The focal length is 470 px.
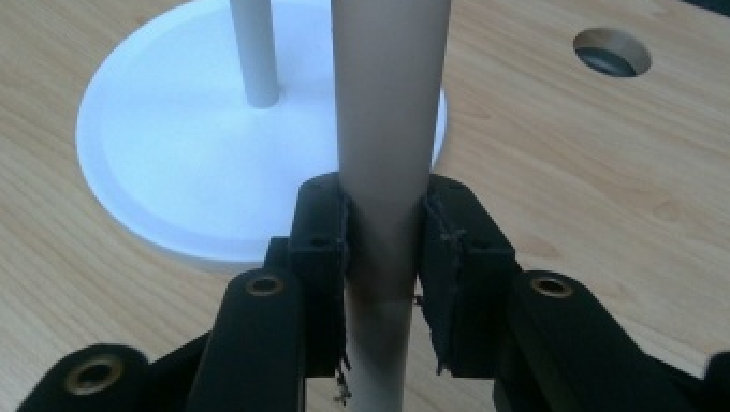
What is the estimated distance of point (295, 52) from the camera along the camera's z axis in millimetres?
289

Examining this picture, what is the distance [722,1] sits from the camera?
4.415ft

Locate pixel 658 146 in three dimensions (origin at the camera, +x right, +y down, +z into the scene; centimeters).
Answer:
(16.8, -3.4, 27.7)

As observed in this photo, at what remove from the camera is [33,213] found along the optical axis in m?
0.230

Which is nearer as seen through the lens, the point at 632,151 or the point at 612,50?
the point at 632,151

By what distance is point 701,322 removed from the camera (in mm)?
223

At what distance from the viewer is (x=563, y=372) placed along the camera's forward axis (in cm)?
5.7

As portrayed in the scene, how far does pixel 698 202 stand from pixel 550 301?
0.241m

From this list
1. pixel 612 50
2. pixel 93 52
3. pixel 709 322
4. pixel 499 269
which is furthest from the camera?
pixel 612 50

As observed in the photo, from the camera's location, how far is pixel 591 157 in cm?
27.0

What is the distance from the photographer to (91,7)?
31.9cm

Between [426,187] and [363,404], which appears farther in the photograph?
[363,404]

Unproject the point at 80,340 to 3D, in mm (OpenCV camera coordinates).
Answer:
(-126, 60, 199)

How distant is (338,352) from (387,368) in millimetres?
41

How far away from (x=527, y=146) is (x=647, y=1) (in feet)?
0.603

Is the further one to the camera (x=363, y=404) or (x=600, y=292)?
(x=600, y=292)

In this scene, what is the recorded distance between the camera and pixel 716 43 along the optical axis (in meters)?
0.329

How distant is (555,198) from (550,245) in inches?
1.16

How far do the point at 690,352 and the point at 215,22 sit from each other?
31.5cm

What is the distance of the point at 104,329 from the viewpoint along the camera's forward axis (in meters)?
0.202

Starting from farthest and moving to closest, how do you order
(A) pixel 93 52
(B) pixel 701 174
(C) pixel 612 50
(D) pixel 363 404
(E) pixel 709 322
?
(C) pixel 612 50 > (A) pixel 93 52 > (B) pixel 701 174 > (E) pixel 709 322 > (D) pixel 363 404

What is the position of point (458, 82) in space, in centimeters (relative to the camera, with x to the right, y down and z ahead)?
(5.8, -7.8, 29.6)

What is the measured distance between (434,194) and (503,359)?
3.2cm
